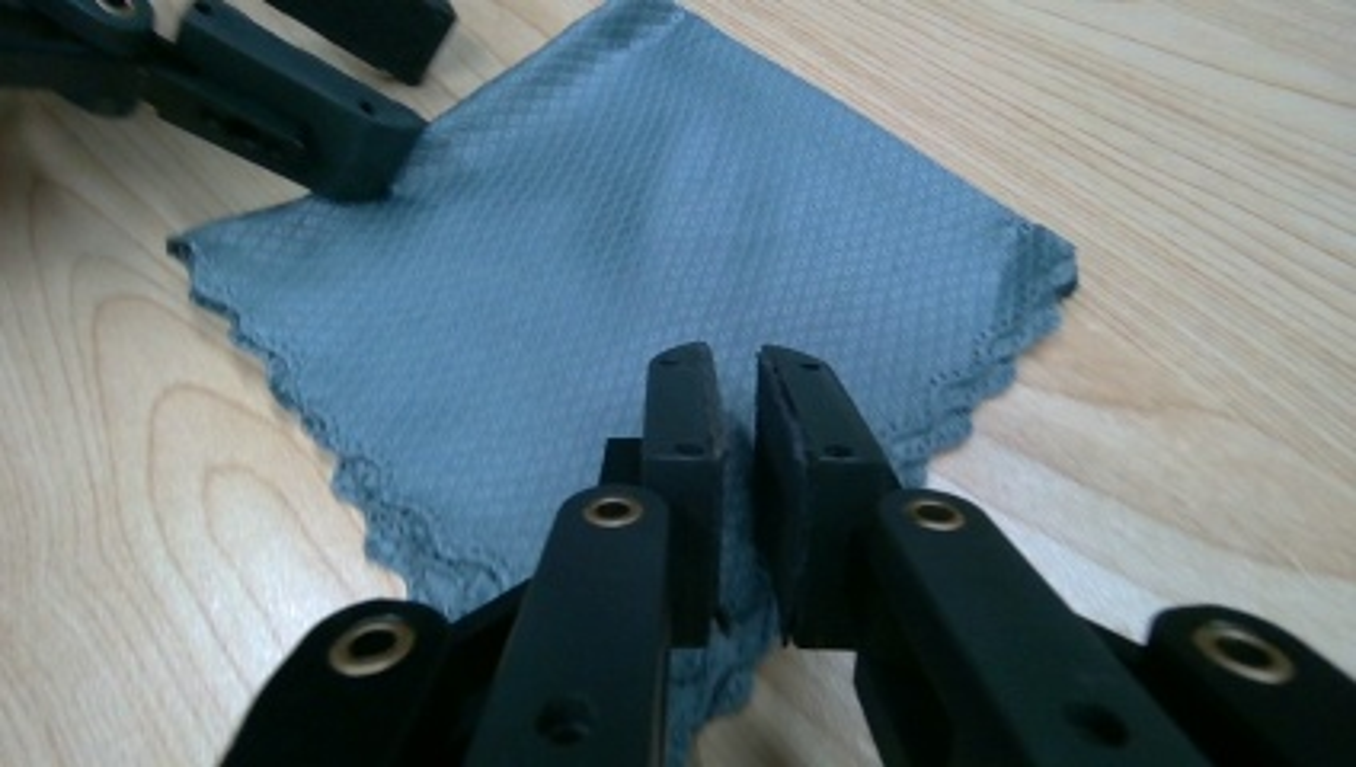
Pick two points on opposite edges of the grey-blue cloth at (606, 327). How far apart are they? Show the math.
Physical span ≈ 12.2 cm
Opposite edges: (338, 474), (922, 156)
Span in the image = √((922 − 338)² + (474 − 156)²) = 665 px
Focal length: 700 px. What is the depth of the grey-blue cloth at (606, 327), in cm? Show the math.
Distance from the camera = focal length × physical span / span in the image = 700 × 12.2 / 665 = 12.8 cm
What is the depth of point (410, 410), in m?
0.11
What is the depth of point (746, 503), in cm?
9.8
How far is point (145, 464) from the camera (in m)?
0.12
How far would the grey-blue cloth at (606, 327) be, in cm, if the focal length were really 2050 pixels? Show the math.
Distance from the camera = focal length × physical span / span in the image = 2050 × 12.2 / 665 = 37.6 cm
